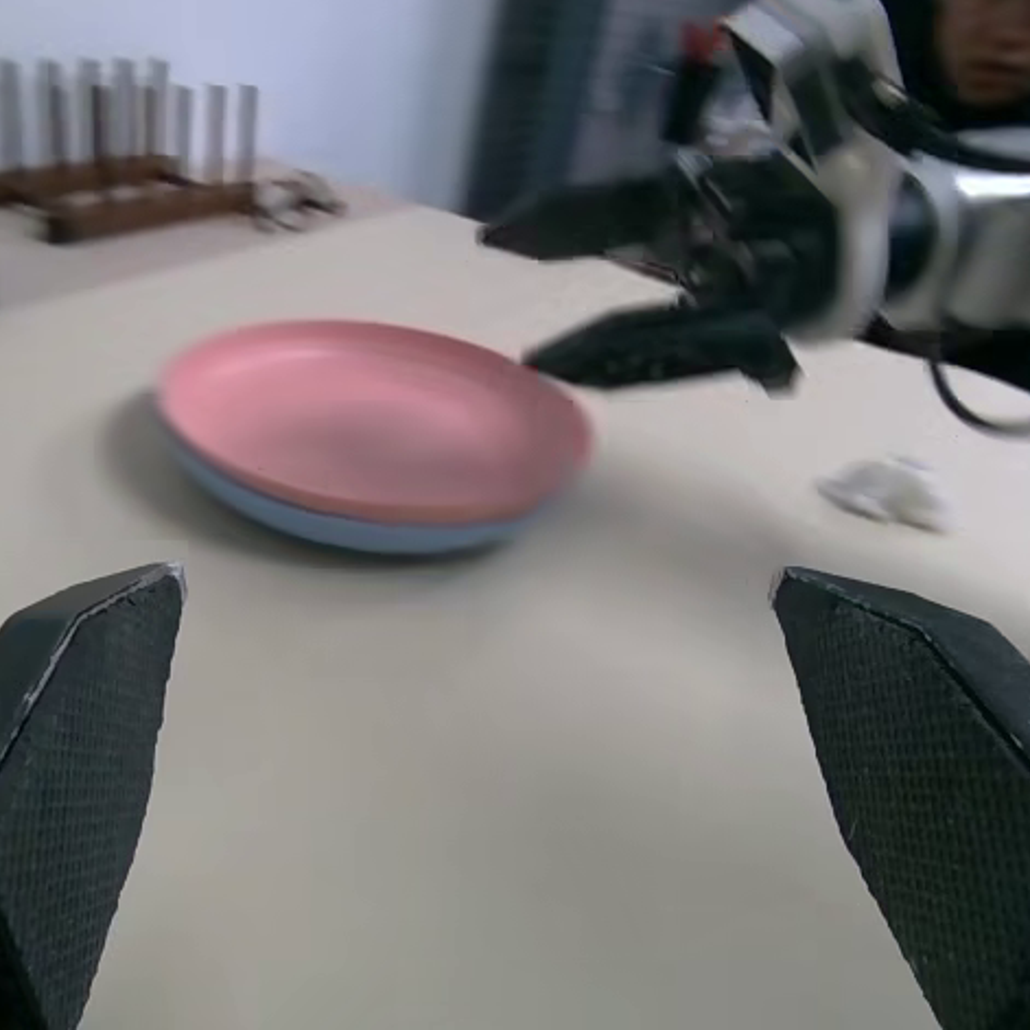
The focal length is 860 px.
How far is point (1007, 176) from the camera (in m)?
0.283
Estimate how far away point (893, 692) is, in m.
0.078
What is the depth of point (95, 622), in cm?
7.7
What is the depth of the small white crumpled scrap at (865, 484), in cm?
42.3
